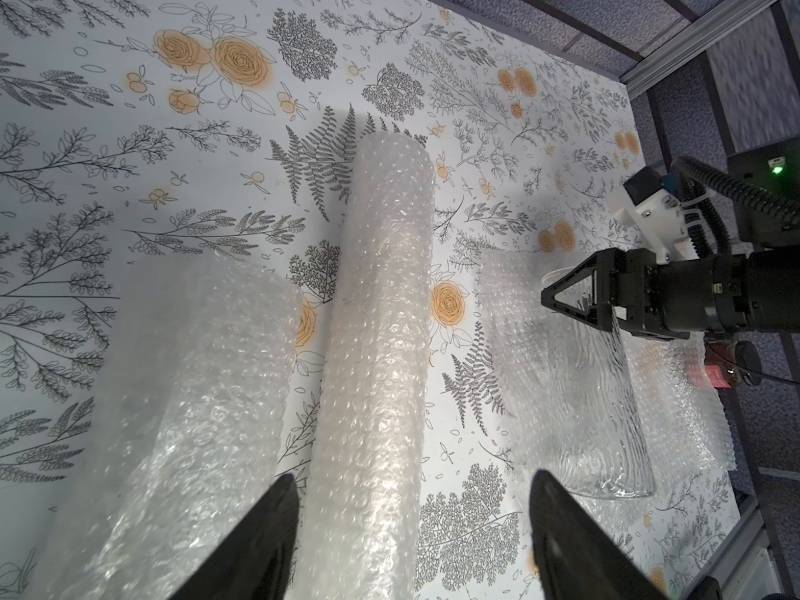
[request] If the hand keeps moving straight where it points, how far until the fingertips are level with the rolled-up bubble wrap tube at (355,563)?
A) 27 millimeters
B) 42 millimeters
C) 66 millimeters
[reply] B
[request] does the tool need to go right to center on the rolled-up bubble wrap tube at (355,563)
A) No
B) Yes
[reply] A
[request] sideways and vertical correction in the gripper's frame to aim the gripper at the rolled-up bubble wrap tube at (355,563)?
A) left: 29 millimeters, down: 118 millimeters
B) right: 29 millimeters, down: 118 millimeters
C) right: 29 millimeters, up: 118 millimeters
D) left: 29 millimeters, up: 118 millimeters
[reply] A
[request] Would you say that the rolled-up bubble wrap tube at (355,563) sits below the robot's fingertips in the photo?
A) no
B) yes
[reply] B
